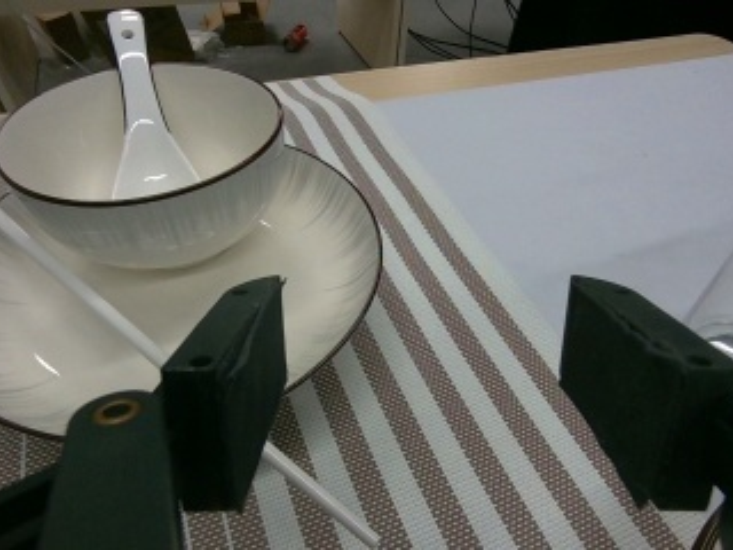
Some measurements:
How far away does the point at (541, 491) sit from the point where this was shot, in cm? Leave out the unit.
18.5
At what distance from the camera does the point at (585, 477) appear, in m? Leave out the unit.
0.189
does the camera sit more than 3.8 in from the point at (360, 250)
Yes
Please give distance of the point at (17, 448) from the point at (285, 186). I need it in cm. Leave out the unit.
16.5
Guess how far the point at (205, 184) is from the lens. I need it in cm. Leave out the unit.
18.4
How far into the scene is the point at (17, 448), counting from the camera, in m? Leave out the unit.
0.190
